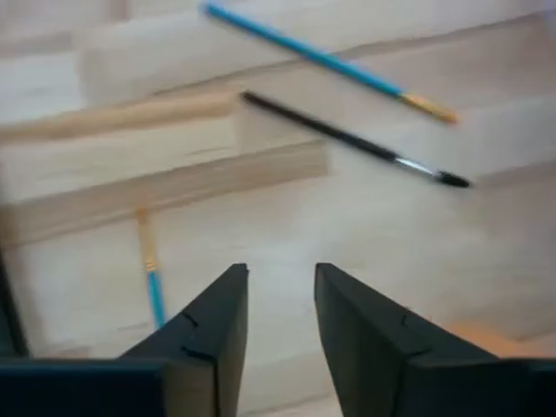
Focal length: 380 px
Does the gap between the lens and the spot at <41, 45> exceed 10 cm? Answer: Yes
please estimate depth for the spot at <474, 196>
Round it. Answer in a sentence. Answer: Its depth is about 26 cm.
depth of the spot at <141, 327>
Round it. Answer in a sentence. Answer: That's 23 cm.
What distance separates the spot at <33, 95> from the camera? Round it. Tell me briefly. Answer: 21 cm.
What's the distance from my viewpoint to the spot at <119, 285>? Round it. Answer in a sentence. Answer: That's 22 cm.
